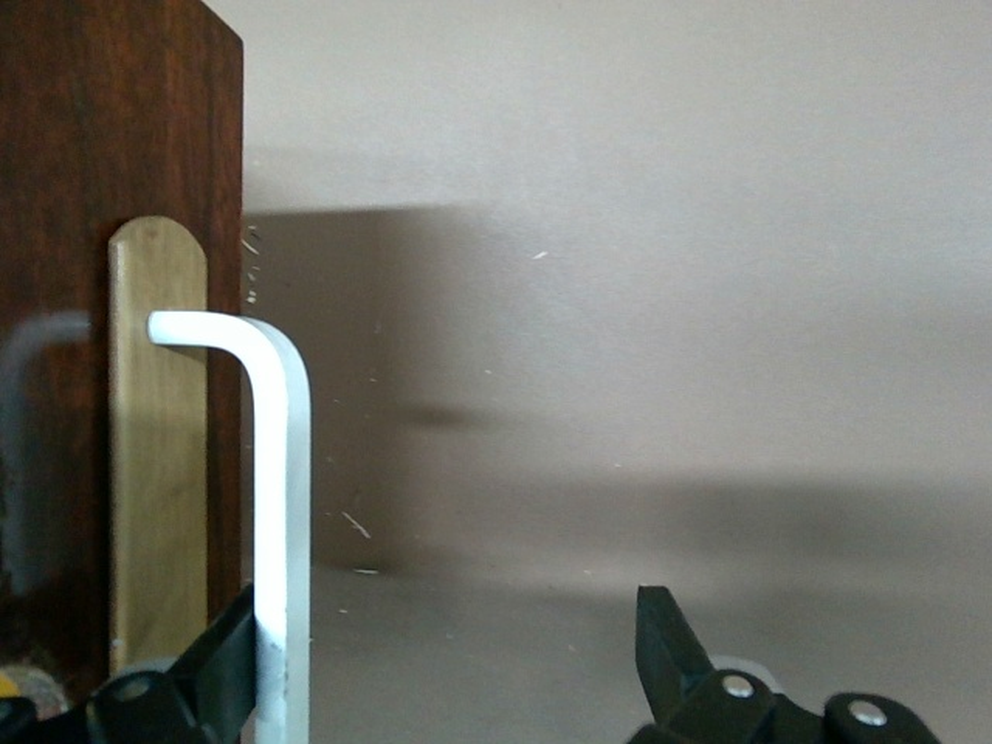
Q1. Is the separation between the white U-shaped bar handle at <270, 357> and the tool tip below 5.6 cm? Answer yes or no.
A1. No.

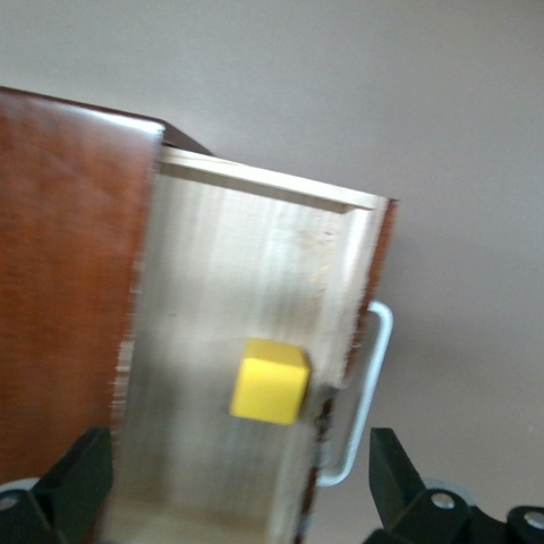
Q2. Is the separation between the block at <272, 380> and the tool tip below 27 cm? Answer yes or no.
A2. Yes.

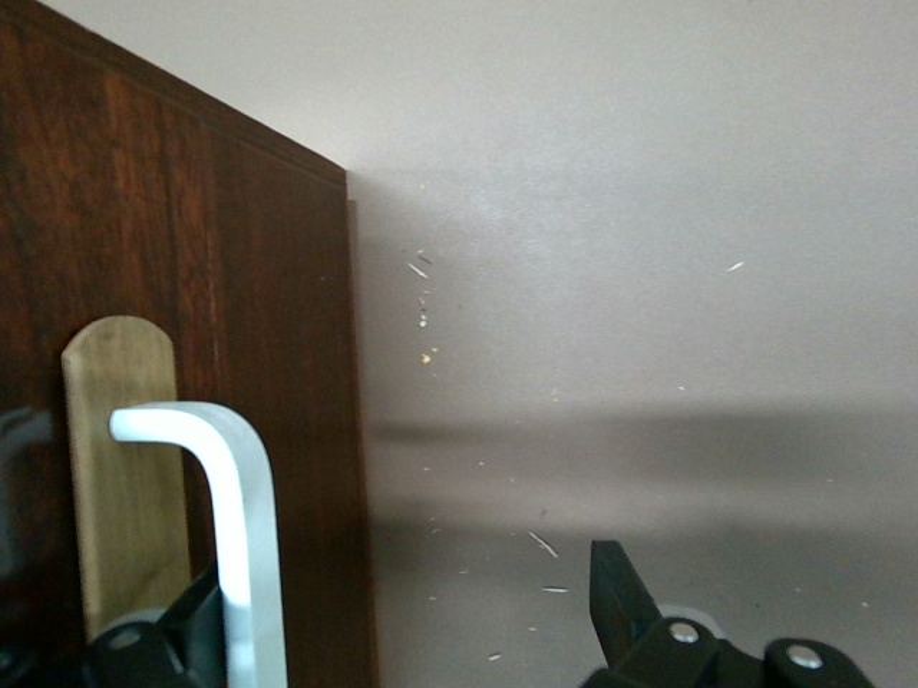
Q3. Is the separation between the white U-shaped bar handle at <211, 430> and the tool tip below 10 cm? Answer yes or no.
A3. Yes.

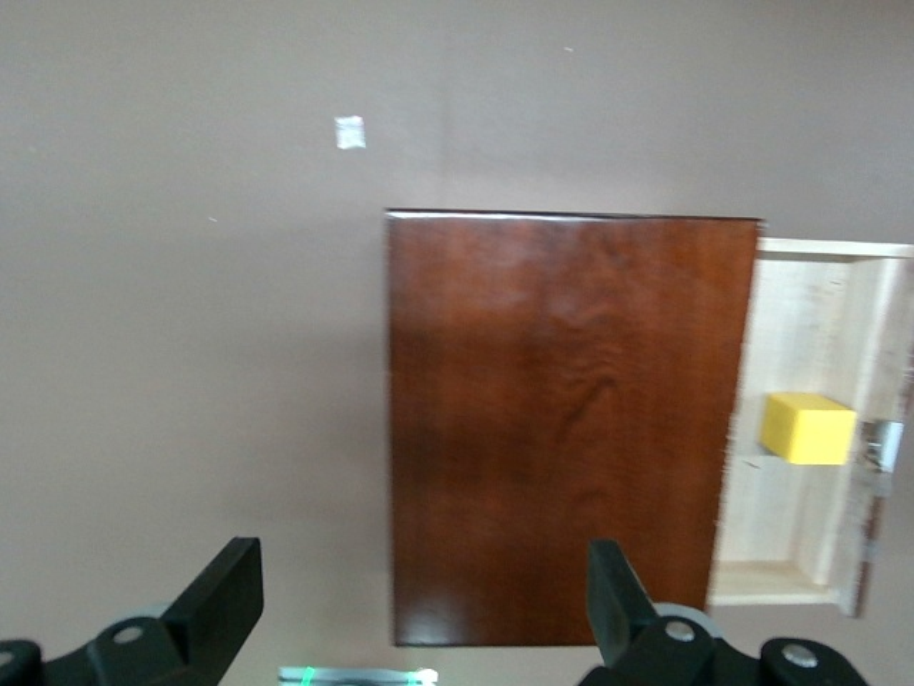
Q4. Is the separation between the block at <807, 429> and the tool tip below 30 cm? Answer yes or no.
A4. No.

